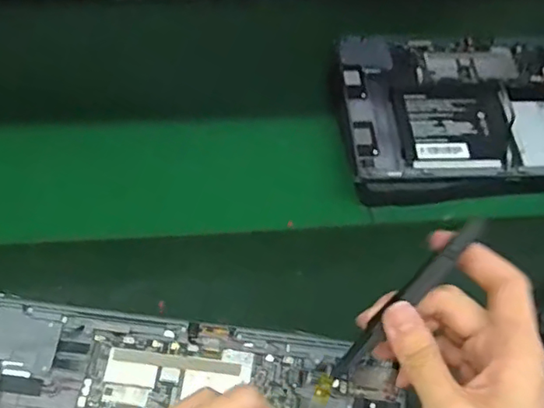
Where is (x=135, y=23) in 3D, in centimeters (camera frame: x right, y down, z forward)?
(-15.1, -19.3, 65.6)

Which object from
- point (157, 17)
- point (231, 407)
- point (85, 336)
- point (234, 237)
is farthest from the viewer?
point (157, 17)

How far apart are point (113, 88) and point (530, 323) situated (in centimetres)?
53.1

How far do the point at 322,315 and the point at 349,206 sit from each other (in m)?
0.114

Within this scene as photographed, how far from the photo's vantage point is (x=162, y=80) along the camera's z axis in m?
0.668

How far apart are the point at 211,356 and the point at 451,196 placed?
0.826 ft

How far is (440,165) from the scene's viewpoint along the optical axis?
1.577 feet

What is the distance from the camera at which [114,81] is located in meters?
0.665

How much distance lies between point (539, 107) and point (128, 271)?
385 millimetres

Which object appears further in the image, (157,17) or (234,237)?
(157,17)

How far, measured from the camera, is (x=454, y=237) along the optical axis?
30.0 cm

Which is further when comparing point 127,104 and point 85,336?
point 127,104

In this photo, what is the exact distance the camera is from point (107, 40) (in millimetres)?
660

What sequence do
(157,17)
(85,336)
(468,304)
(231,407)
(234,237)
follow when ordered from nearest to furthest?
(231,407) → (468,304) → (85,336) → (234,237) → (157,17)

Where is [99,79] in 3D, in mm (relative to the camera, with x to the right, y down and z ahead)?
(-195, -136, 665)

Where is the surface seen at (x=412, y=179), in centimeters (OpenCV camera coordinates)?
(11.3, -1.7, 47.1)

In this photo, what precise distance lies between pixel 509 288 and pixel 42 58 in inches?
22.59

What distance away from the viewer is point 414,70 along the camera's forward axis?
54.6cm

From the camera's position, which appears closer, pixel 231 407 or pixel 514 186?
pixel 231 407

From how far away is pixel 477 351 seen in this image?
0.926 feet

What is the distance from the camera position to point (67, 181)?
46.1 centimetres

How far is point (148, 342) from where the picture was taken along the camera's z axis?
33.1cm

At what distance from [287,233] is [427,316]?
0.171 metres
